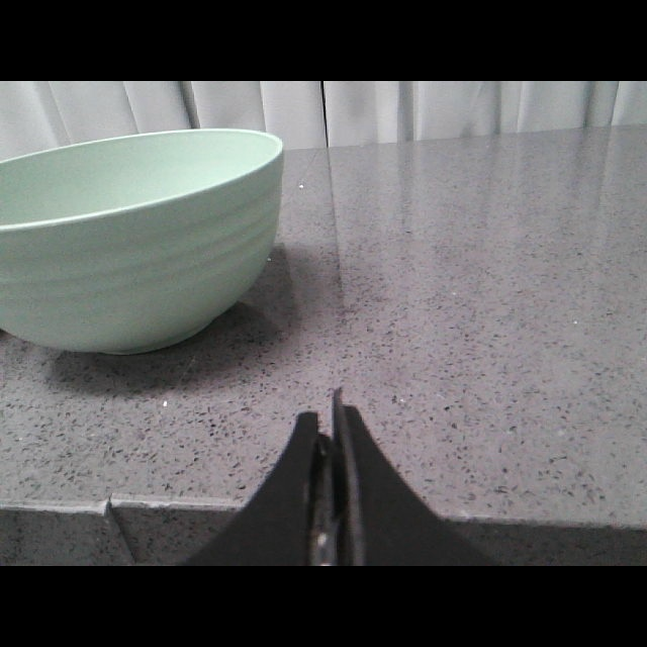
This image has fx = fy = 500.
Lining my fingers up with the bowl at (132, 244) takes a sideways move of 81 millimeters left.
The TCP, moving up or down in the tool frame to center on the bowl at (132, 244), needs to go 25 millimeters up.
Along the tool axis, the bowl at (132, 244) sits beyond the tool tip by 104 millimeters.
